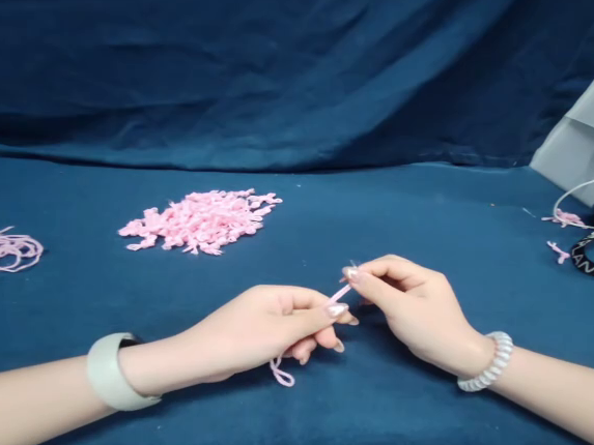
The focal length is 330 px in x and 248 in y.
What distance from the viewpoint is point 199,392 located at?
207 mm

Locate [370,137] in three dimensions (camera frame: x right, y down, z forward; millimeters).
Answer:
(123, -180, 578)

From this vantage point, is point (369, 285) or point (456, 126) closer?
point (369, 285)

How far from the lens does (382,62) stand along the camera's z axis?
51.9 centimetres

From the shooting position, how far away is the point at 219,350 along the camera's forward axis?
0.180 m

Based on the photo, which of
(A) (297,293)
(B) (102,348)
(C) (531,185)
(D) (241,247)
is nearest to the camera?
(B) (102,348)

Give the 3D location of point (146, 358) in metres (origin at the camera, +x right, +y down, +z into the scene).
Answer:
(-0.084, 0.101, 0.175)

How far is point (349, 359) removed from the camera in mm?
235

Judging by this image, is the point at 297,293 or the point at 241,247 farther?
the point at 241,247

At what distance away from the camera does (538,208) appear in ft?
1.642

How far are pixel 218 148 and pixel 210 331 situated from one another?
0.503 metres

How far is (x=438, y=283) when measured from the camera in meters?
0.223

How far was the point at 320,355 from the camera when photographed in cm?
23.8

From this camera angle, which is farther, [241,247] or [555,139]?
[555,139]

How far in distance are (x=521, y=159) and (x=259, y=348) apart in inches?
27.90

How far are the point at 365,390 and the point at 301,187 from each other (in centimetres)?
42.0

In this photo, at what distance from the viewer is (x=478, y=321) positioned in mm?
276

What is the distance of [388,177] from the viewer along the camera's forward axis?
0.618 metres

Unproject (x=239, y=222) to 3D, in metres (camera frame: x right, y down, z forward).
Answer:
(-0.068, 0.003, 0.413)

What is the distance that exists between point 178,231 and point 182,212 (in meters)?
0.041

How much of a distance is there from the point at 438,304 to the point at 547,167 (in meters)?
0.620

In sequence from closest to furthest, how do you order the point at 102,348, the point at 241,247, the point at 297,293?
the point at 102,348
the point at 297,293
the point at 241,247

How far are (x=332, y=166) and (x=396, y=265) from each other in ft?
1.392
